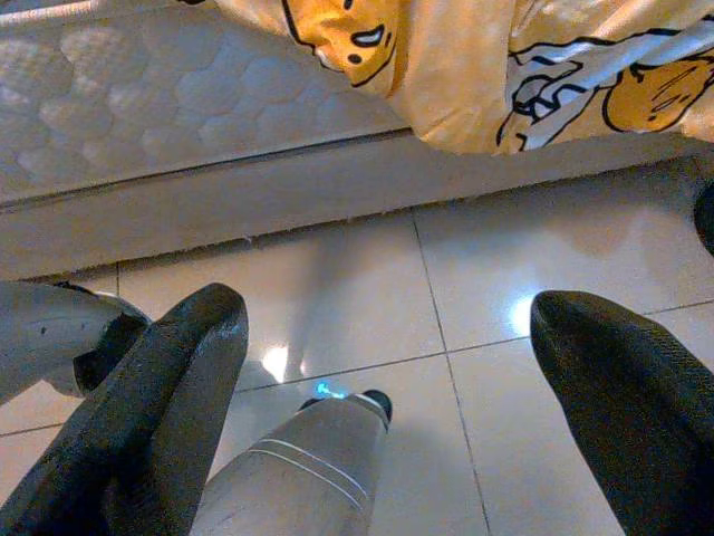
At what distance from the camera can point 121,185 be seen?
0.588 meters

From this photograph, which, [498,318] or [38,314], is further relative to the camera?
[498,318]

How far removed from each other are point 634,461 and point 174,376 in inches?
2.83

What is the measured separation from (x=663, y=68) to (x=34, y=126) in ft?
2.204

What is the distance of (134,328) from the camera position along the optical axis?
42.1 cm

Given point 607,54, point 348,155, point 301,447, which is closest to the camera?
point 301,447

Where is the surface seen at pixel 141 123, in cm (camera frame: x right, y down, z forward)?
(-22.5, -15.0, 48.1)

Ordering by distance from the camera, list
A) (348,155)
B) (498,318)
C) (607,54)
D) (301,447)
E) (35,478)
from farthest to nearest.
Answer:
(498,318) > (348,155) > (607,54) > (301,447) > (35,478)

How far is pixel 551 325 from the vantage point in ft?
0.309

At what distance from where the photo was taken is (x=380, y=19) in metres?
0.350

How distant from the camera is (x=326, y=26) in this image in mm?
346

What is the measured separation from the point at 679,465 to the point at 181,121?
1.691ft

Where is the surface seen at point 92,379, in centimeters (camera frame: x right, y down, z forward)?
(-22.8, 9.9, 39.8)

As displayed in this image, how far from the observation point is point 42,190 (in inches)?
22.53

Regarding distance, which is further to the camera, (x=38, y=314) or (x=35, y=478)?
(x=38, y=314)

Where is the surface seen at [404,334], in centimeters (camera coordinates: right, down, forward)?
(8.0, 11.0, 73.0)

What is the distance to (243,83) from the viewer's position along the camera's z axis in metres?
0.447

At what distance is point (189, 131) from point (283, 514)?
443 millimetres

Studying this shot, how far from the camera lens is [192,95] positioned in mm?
454

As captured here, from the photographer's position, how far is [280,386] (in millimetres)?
722

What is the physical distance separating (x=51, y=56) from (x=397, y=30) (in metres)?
0.298
